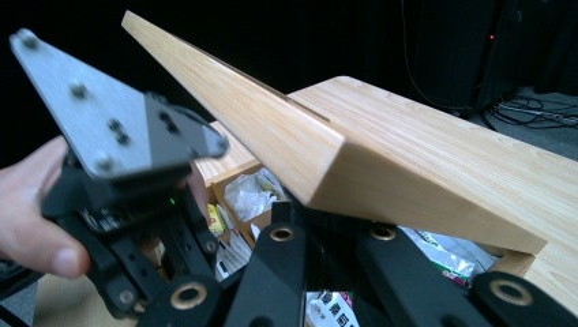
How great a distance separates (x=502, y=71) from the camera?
154.0 centimetres

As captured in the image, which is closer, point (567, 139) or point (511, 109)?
point (567, 139)

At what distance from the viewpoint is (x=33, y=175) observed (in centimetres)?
15.2

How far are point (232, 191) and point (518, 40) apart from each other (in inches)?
71.65

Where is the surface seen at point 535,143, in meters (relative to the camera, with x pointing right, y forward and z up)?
(1.217, 1.452, 0.096)

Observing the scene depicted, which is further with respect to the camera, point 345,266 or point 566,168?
point 566,168

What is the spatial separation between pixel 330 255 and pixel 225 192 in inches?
9.12

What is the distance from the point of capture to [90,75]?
0.12 metres

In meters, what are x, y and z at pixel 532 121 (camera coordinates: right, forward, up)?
(1.341, 1.616, 0.227)

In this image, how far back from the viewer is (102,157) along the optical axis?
4.32 inches

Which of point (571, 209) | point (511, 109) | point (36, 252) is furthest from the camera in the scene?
point (511, 109)

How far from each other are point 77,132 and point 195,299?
9.1cm

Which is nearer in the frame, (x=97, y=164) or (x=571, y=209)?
(x=97, y=164)

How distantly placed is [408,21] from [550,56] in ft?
3.28

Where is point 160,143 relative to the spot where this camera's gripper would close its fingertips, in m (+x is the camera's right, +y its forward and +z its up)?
(-0.064, 0.015, 0.015)

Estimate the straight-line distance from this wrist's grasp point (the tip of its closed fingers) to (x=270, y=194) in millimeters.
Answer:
171

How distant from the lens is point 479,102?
1.56m

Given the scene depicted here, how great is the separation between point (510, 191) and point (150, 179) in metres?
0.38

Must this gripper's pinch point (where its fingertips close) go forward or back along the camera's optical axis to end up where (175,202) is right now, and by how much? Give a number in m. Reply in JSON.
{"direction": "forward", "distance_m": 0.058}

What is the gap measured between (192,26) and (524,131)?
1.69 metres

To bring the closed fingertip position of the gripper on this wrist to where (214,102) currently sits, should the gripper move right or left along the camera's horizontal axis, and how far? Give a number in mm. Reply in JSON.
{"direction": "left", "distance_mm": 28}

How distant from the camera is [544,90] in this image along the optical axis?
72.41 inches

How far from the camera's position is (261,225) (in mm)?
250

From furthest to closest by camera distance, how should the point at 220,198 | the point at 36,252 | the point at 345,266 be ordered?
the point at 220,198 → the point at 36,252 → the point at 345,266

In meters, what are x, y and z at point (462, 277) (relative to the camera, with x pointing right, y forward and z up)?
(0.111, 0.187, -0.072)

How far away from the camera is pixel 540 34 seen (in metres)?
1.60

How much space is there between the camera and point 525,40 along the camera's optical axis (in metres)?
1.53
